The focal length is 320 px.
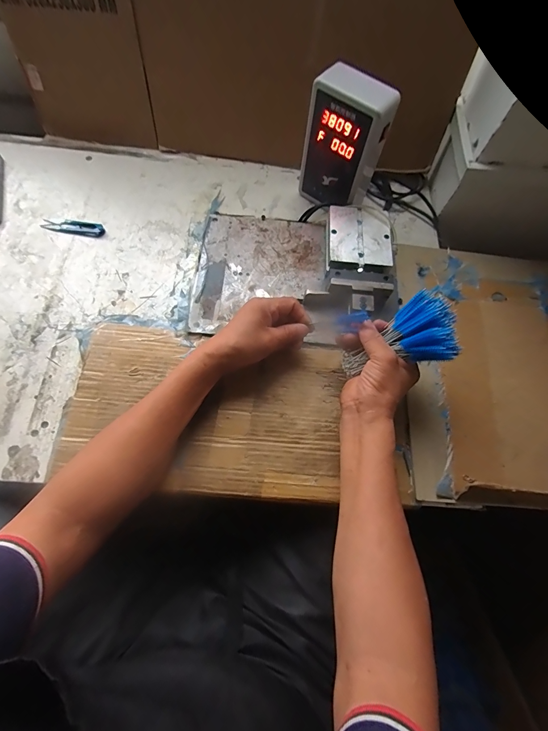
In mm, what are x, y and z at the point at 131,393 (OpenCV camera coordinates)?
(-195, 39, 439)

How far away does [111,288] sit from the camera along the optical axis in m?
0.499

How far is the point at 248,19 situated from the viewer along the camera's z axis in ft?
1.587

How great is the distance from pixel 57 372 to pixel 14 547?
0.236 metres

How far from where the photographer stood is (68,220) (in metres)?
0.540

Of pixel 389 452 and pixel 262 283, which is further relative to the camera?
pixel 262 283

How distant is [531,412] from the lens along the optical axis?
450mm

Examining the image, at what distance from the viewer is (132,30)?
0.508 meters

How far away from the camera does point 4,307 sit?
0.476m

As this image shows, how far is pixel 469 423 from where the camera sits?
1.459ft

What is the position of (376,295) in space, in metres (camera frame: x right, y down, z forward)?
(0.154, -0.105, 0.484)

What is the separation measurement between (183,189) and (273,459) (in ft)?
1.650

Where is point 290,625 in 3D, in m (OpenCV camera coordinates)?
(0.021, 0.319, 0.395)

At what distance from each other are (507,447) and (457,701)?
631mm

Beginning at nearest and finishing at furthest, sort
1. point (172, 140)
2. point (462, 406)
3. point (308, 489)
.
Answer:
point (308, 489) → point (462, 406) → point (172, 140)

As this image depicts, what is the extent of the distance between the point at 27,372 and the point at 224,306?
0.936 ft

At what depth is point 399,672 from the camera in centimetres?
25.1

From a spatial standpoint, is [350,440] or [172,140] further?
[172,140]

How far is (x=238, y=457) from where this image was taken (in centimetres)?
41.4

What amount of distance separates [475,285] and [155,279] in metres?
0.524

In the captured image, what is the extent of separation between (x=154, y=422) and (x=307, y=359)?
219mm

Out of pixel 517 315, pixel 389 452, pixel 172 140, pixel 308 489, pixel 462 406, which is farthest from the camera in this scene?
pixel 172 140
